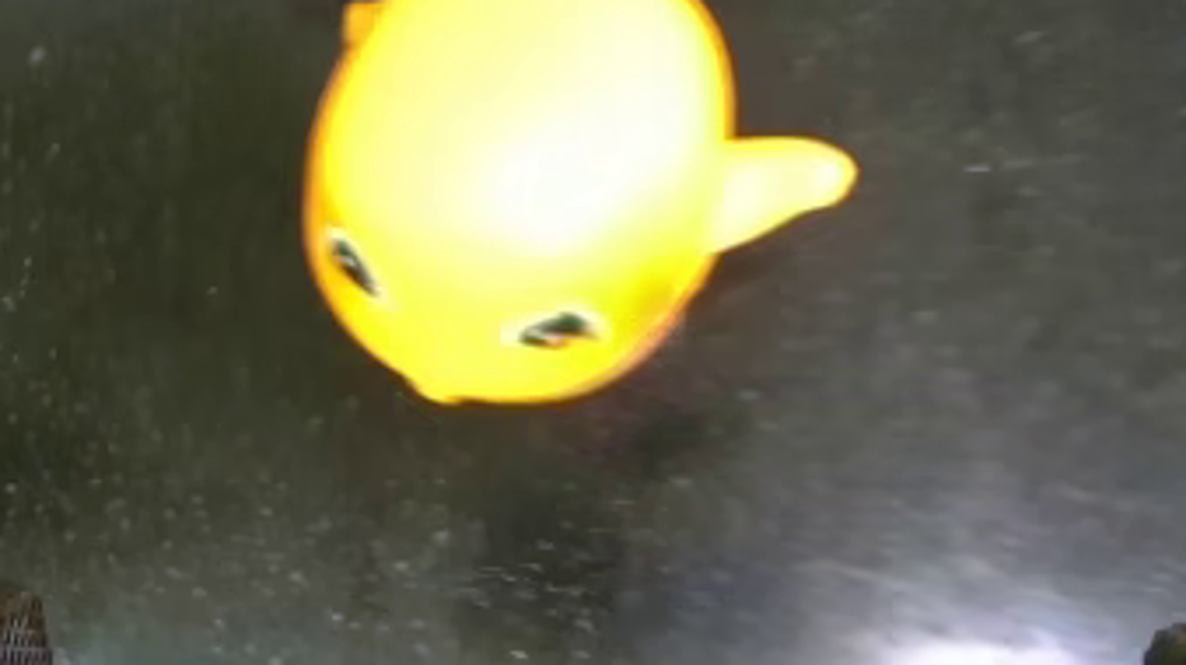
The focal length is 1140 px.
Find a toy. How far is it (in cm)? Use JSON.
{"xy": [537, 183], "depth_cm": 14.2}
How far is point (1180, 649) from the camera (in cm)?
9.2
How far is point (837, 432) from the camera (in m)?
0.267
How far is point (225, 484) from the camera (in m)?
0.278
